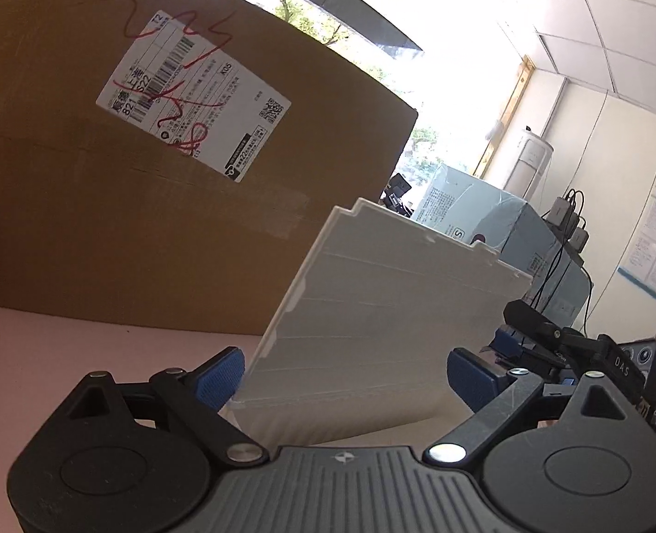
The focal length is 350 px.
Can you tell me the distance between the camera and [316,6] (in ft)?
9.787

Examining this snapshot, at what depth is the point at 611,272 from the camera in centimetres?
196.6

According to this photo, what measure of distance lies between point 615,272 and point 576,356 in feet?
8.722

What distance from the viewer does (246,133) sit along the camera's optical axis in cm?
24.5

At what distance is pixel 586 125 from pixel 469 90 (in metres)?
1.240

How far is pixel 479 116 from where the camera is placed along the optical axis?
2.891 m

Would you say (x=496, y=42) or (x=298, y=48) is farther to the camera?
(x=496, y=42)

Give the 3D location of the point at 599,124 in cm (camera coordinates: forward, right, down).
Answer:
(210.1, 231.7, -124.3)

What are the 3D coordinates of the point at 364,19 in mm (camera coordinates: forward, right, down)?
(3182, 372, -2807)

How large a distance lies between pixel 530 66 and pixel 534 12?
0.948 metres

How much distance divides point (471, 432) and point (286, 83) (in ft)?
0.849

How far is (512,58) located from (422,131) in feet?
4.155

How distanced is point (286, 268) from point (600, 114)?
3.250 metres

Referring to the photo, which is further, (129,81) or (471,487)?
(129,81)

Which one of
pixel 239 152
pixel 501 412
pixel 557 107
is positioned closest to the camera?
pixel 501 412

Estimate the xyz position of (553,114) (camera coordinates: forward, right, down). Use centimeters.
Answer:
(245.8, 205.0, -140.7)

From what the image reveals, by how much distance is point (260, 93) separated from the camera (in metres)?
0.234

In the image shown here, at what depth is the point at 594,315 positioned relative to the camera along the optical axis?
79.77 inches

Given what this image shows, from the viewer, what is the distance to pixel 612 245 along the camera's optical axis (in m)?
1.983

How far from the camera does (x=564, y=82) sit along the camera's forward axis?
232.8cm

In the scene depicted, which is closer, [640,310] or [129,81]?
[129,81]

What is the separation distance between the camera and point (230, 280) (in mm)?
308

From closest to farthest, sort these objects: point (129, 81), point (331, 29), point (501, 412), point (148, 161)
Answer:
point (501, 412)
point (129, 81)
point (148, 161)
point (331, 29)
